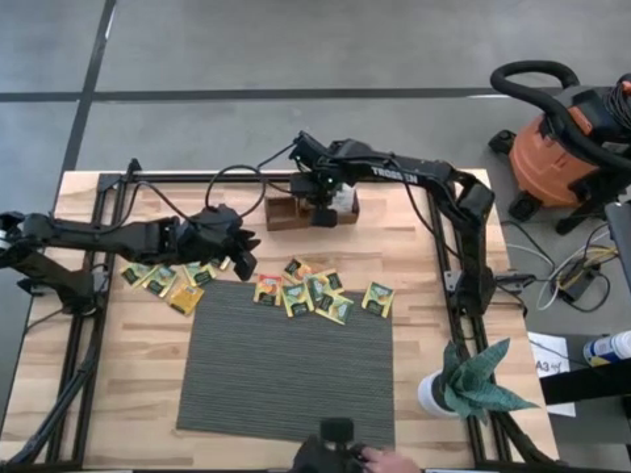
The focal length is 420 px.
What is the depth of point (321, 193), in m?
0.979
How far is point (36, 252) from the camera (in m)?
0.779
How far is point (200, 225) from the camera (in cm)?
72.8
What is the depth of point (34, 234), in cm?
66.1
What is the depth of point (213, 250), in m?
0.819
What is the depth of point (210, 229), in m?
0.735
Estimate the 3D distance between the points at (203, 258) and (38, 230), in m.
0.286
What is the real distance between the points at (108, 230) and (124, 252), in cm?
4.7
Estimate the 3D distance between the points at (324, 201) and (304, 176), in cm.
7.9
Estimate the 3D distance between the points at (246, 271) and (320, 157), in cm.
29.3
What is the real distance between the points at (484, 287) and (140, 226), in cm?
72.1
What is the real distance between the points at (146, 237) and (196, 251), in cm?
9.1
